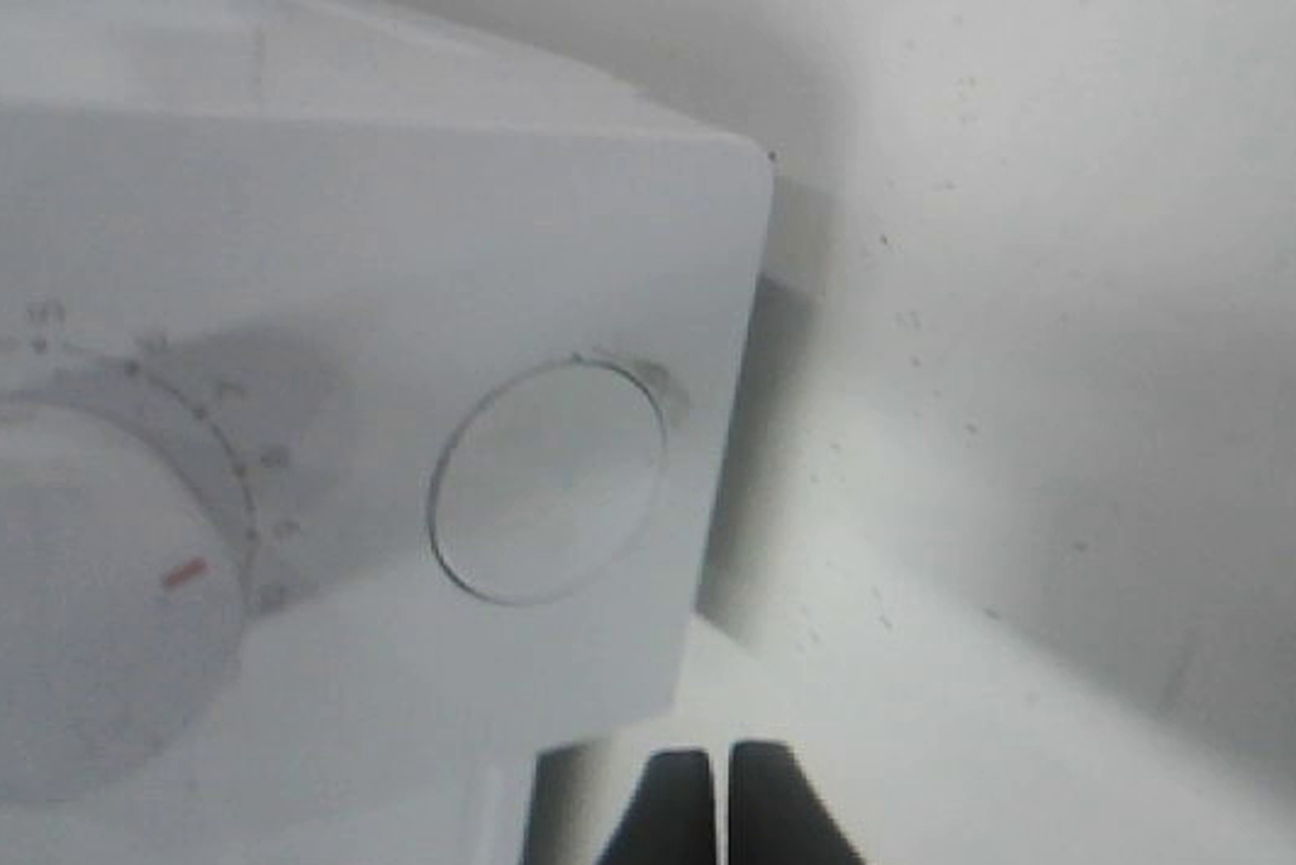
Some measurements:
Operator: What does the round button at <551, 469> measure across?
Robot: 34 millimetres
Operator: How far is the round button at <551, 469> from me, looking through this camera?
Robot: 157 millimetres
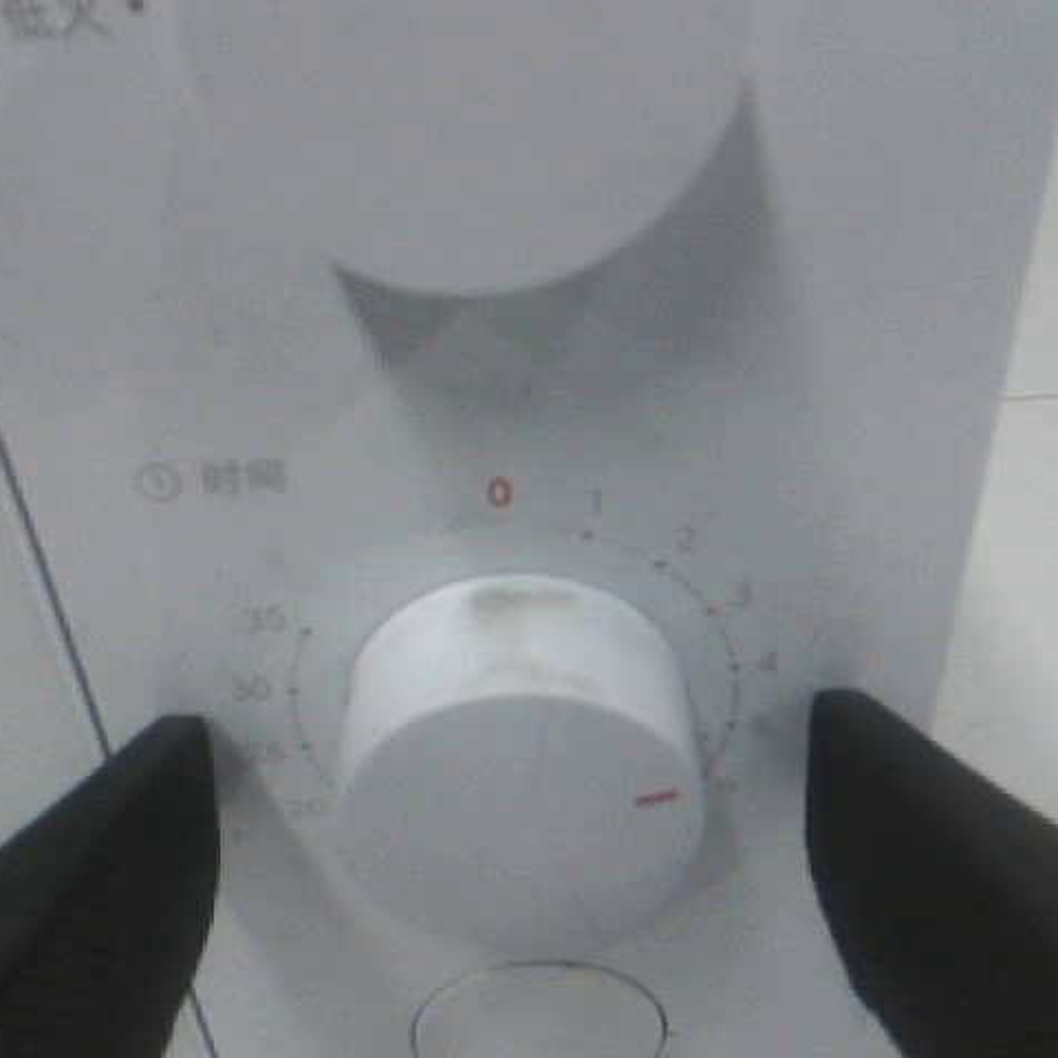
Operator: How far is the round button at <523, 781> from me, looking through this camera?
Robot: 104 millimetres
